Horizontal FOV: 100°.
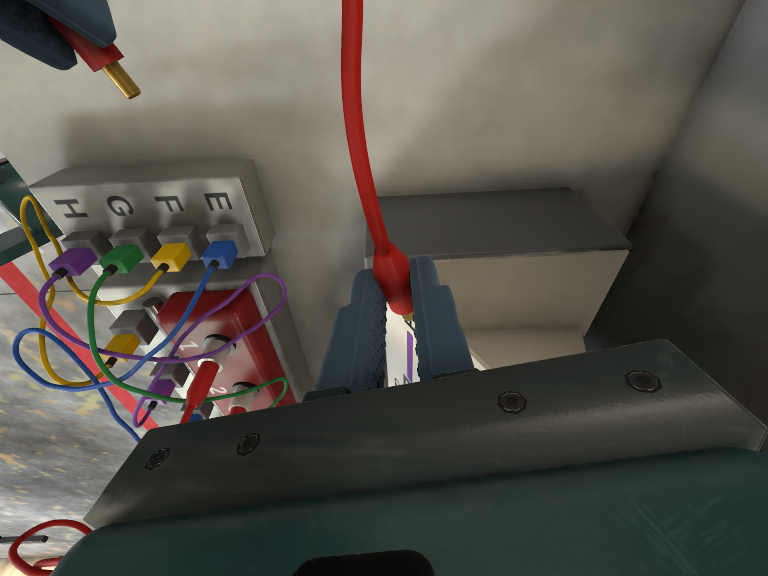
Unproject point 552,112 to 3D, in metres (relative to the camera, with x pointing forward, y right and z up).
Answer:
(0.289, 0.150, 0.156)

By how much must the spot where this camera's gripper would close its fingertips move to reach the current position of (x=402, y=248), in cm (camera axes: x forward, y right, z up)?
(10.7, 0.9, 2.8)

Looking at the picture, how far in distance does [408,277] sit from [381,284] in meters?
0.012

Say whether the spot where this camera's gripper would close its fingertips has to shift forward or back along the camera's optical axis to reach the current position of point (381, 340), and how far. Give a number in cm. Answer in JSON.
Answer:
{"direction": "back", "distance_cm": 3.1}

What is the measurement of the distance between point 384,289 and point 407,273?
0.013 metres

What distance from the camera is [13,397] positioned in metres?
1.965

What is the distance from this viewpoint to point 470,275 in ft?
0.861

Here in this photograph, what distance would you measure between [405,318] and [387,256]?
0.052 m

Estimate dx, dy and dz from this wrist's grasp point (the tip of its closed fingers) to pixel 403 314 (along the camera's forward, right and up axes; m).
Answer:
(0.007, 0.003, -0.016)

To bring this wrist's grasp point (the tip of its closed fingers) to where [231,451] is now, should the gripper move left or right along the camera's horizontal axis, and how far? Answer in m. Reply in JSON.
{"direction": "left", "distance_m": 0.036}

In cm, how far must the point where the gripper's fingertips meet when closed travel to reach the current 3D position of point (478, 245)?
13.0

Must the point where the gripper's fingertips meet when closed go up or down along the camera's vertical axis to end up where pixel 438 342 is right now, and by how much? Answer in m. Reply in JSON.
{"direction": "down", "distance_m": 0.019}

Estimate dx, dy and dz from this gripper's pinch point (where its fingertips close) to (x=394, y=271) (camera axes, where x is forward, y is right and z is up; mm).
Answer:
(-19, -2, 4)

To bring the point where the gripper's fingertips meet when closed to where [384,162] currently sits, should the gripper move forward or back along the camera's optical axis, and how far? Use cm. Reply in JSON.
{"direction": "forward", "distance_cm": 16.1}

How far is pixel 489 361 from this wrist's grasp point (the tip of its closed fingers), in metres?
0.166

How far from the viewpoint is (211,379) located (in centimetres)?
29.0

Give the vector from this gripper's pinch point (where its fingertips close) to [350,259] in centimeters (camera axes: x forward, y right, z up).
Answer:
(23.5, -4.6, 3.1)

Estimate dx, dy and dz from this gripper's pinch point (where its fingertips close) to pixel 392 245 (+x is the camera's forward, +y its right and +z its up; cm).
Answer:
(-2.0, -0.3, 1.4)

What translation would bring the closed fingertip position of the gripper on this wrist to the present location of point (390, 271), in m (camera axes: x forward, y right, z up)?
(-0.020, -0.004, 0.004)

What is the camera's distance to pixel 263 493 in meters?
0.054
